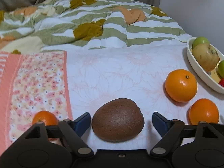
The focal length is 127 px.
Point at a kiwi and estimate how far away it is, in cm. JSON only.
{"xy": [118, 119], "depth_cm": 13.7}
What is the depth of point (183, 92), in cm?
18.2
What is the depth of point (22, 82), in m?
0.174
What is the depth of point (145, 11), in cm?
83.2
